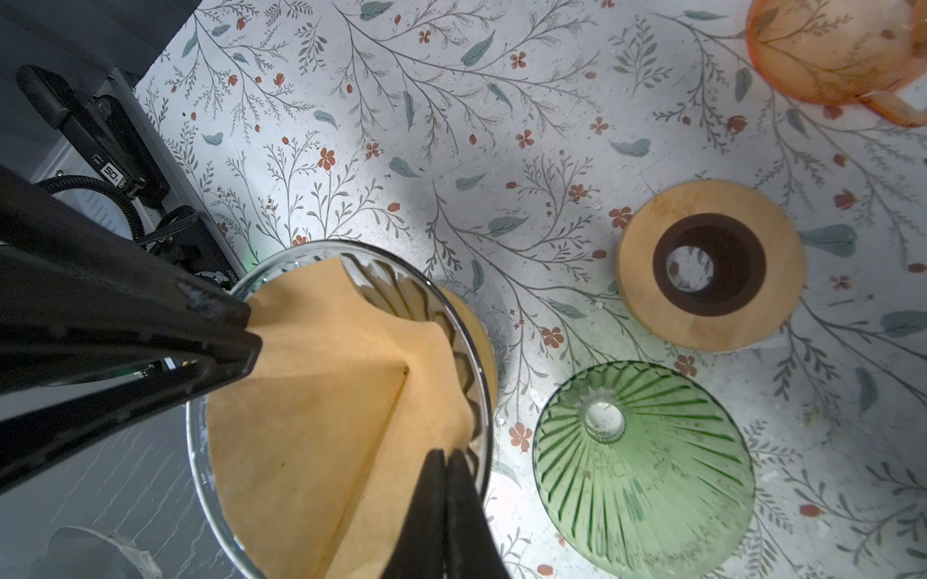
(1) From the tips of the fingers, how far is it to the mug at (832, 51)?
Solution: 0.340 metres
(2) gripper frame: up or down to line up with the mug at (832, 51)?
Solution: up
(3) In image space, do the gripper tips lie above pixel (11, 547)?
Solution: yes
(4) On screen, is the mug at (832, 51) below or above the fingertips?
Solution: above
